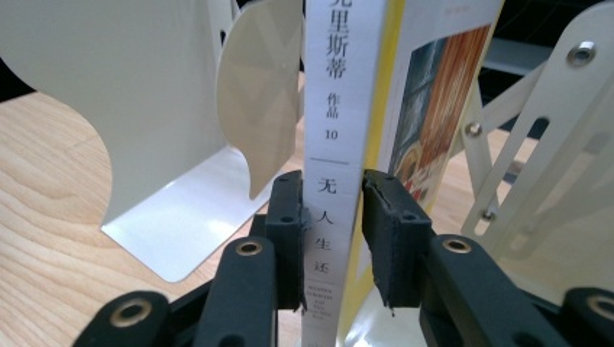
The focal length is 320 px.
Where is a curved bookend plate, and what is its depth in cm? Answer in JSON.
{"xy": [116, 54], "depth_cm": 20.1}
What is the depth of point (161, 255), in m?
0.223
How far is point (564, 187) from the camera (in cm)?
17.0
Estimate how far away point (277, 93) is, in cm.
23.8
